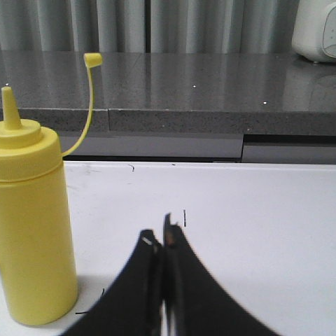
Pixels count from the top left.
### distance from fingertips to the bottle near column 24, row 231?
173 mm

